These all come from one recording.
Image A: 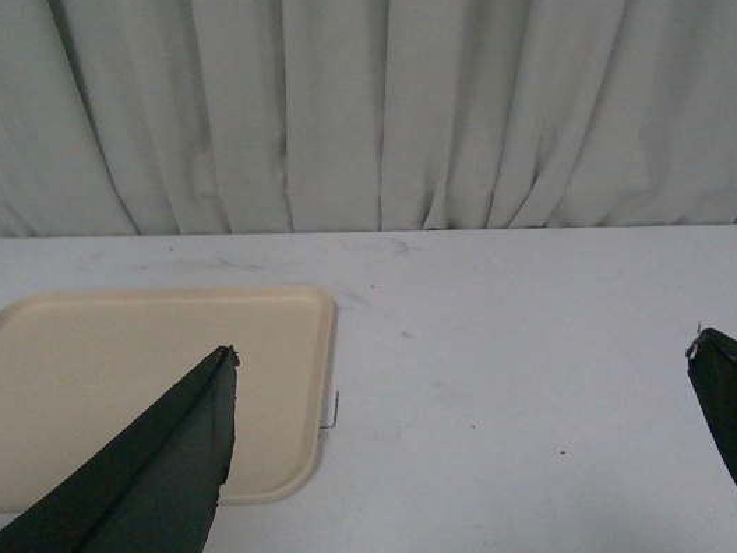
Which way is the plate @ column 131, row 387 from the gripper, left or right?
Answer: left
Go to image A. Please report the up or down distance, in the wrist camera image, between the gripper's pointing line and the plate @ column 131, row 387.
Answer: 27.2 centimetres down
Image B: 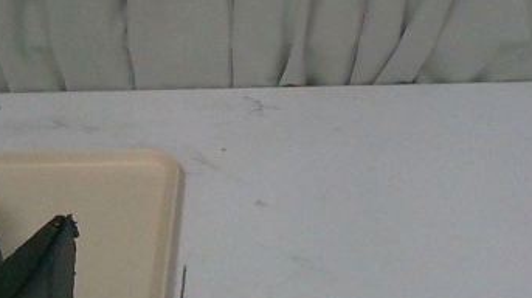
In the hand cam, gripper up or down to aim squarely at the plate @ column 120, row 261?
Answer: down
